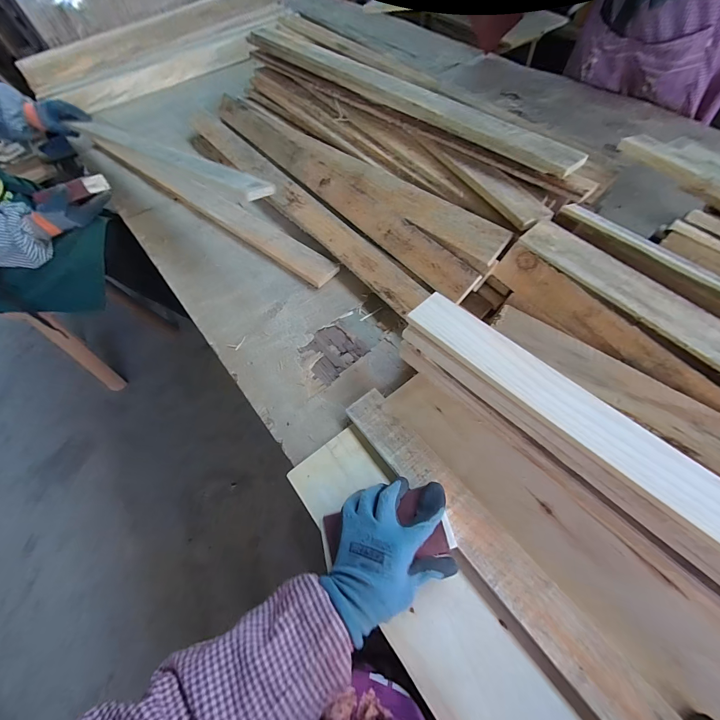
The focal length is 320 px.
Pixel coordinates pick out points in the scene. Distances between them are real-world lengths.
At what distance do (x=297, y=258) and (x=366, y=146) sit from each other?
29.2 cm

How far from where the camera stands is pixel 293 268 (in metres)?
0.644

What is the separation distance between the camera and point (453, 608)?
36.5 cm

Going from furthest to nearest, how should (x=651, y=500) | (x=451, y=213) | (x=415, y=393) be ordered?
(x=451, y=213), (x=415, y=393), (x=651, y=500)

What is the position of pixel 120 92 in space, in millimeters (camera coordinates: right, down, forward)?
(-789, -882, 1058)

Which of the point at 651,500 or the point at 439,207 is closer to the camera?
the point at 651,500

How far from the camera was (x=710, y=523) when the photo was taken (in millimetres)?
284

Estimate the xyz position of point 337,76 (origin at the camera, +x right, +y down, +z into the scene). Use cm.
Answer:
(-5.2, -64.5, 73.0)

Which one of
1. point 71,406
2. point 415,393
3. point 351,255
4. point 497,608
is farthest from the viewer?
point 71,406

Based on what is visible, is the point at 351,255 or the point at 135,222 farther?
the point at 135,222

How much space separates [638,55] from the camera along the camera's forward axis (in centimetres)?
79.2

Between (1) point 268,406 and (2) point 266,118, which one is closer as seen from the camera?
(1) point 268,406

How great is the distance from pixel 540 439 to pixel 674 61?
102.8 cm

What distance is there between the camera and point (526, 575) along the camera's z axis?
36.5 centimetres

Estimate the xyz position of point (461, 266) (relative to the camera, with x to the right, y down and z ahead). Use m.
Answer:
(0.165, -0.152, 0.524)

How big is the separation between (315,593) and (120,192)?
3.339 ft

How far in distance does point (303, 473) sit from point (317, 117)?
80.9cm

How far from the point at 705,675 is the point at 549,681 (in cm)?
15.5

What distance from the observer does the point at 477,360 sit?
14.92 inches

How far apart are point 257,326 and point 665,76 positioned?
1139mm

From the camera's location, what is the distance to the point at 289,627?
284 mm

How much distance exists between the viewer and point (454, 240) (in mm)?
547

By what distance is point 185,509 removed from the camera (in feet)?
3.420
